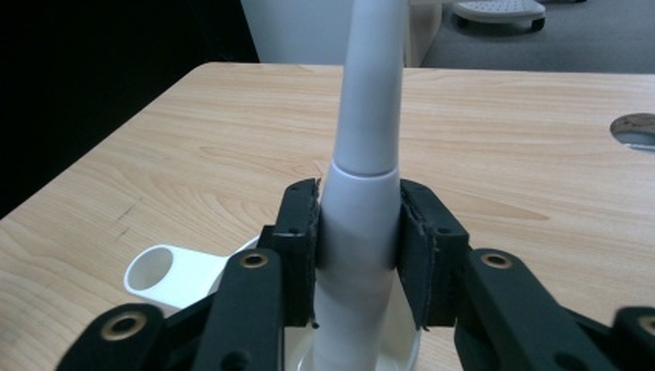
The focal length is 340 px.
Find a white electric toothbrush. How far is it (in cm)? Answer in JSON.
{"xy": [360, 200], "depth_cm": 8.2}
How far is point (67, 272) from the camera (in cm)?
27.8
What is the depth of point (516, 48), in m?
1.431
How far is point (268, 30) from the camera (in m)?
1.472
